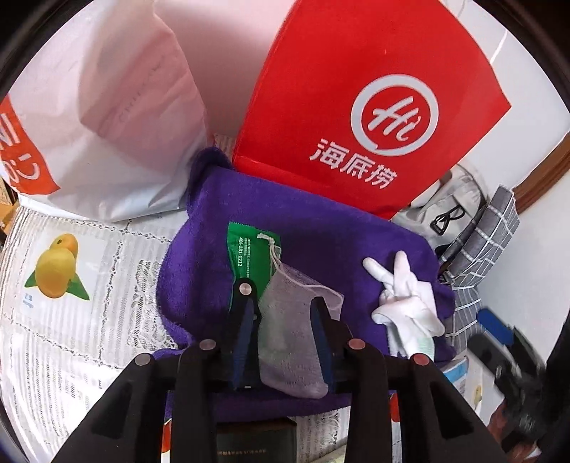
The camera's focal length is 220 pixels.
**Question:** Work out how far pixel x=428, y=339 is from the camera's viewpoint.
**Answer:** 18.4 cm.

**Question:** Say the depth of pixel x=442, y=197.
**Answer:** 25.2 cm.

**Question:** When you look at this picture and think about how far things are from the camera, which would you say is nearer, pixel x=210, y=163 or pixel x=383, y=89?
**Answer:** Pixel x=383, y=89.

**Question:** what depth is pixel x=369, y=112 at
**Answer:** 14.0 cm.

